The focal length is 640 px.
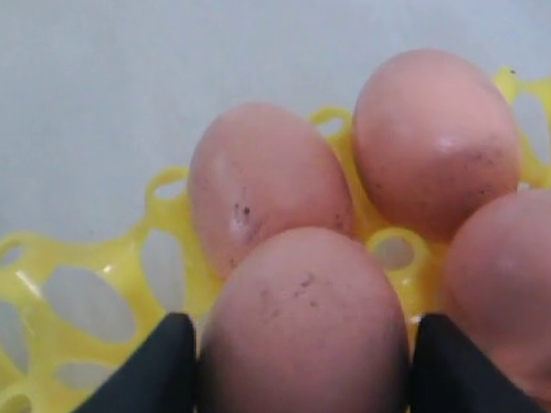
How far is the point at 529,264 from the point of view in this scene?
0.392 ft

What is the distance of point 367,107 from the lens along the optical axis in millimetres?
161

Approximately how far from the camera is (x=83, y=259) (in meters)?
0.194

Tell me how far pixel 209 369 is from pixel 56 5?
29.1 centimetres

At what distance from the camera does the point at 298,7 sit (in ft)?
0.985

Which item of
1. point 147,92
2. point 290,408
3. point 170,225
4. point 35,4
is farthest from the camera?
point 35,4

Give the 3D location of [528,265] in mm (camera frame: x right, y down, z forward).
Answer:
(48, 11, 120)

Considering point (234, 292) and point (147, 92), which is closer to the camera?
point (234, 292)

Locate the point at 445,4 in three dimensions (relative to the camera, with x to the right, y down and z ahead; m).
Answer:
(0.075, -0.090, 0.279)

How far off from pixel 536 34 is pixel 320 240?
19.0cm

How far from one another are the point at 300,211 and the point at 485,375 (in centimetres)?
7.1

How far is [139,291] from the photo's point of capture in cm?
19.9

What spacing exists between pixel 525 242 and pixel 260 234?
6.1 cm

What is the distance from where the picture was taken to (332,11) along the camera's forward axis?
0.293 meters

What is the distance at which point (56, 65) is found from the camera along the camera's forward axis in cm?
31.3

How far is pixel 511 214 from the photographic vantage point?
126 millimetres

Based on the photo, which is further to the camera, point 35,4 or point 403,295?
point 35,4

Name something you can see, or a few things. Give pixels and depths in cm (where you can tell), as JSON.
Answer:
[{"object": "yellow tray", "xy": [81, 320]}, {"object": "brown egg", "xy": [302, 373], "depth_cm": 9.6}]
